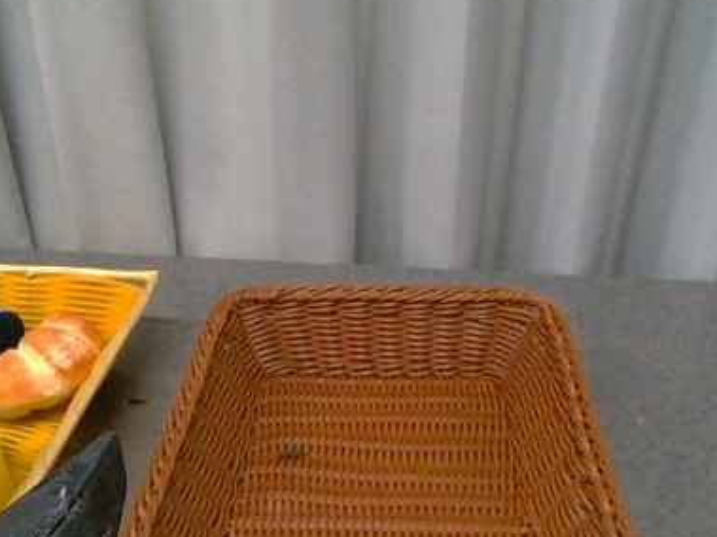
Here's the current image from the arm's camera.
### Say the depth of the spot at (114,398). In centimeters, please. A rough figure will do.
55

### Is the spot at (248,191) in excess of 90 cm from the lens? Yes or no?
No.

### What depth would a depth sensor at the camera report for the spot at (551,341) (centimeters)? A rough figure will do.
49

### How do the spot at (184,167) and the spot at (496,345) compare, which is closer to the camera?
spot at (496,345)

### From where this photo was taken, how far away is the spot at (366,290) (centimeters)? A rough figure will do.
54

